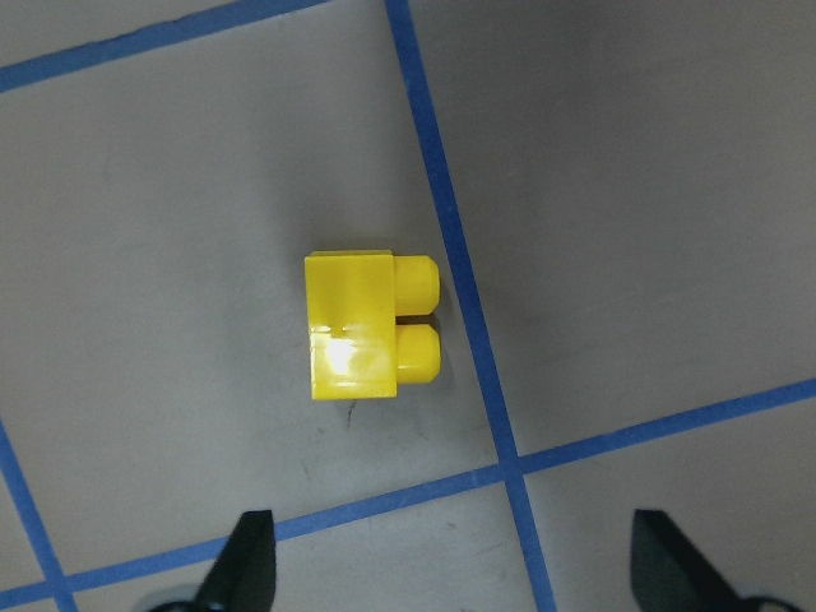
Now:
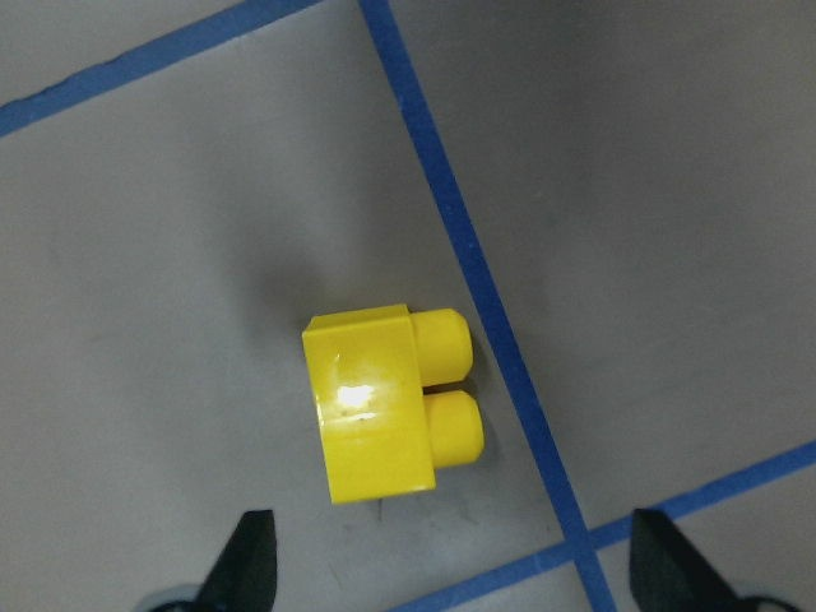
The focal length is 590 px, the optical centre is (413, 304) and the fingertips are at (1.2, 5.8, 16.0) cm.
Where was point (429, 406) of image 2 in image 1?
[398, 333]
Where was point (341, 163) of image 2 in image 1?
[353, 128]
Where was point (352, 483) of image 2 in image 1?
[330, 386]
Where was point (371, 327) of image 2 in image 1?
[361, 260]
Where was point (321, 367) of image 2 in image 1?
[317, 289]
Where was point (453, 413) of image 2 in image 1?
[417, 342]
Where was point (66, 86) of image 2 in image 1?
[136, 36]
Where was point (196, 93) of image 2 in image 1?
[243, 55]
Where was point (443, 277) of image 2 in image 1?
[423, 230]
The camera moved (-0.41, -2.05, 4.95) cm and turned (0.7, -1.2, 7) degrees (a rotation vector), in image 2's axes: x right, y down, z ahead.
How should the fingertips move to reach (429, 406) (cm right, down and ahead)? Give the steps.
Same point in image 1: (398, 333)
Lens distortion: small
Without the rotation = (398, 333) rotated by (-0.7, 1.2, -7) degrees = (414, 341)
Shift in y = 341 − 406 = -65 px
Pixels from centre = 341 − 304 = 37 px
Depth = (focal length × move down − pixels from centre × move ahead) ÷ shift = (590 × (-2.05) − 37 × 4.95) ÷ (-65) = (-1209.5 − 183.15) ÷ (-65) = -1392.65 ÷ (-65) = 21.4 cm
Right of the camera = (x − centre x) × depth ÷ focal length = (429 − 413) × 21.4 ÷ 590 = 0.6 cm
Down from the camera = (y − centre y) × depth ÷ focal length = (406 − 304) × 21.4 ÷ 590 = 3.7 cm
Offset = (right, down, depth) − fingertips = (0.6, 3.7, 21.4) − (1.2, 5.8, 16.0) = (-0.6, -2.1, 5.4) cm
Between the fingers? no
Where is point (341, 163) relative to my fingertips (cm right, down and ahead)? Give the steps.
Same point in image 1: (353, 128)
Lens distortion: small
Without the rotation = (353, 128) rotated by (-0.7, 1.2, -7) degrees = (345, 144)
Shift in y = 144 − 163 = -19 px
Pixels from centre = 144 − 304 = -160 px
Depth = (focal length × move down − pixels from centre × move ahead) ÷ shift = (590 × (-2.05) − (-160) × 4.95) ÷ (-19) = (-1209.5 − (-792)) ÷ (-19) = -417.5 ÷ (-19) = 22.0 cm
Right of the camera = (x − centre x) × depth ÷ focal length = (341 − 413) × 22.0 ÷ 590 = -2.7 cm
Down from the camera = (y − centre y) × depth ÷ focal length = (163 − 304) × 22.0 ÷ 590 = -5.3 cm
Offset = (right, down, depth) − fingertips = (-2.7, -5.3, 22.0) − (1.2, 5.8, 16.0) = (-3.9, -11.1, 6.0) cm
Between the fingers? no
